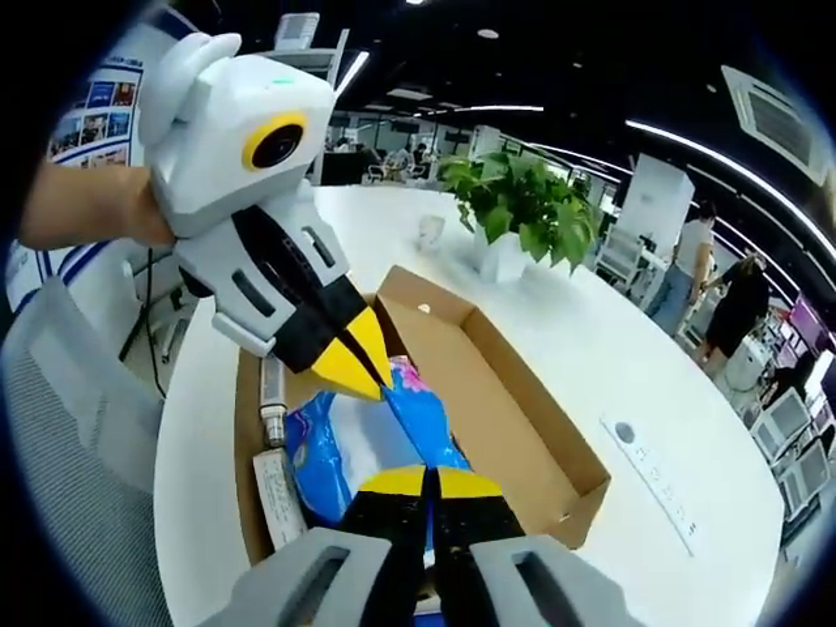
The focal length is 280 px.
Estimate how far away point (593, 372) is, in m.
0.42
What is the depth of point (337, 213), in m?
0.87
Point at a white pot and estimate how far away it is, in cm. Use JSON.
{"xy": [500, 261], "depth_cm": 59.7}
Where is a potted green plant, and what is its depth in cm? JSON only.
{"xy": [524, 212], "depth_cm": 48.5}
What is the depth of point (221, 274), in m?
0.09
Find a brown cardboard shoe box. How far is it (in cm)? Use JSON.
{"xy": [515, 434], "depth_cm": 26.0}
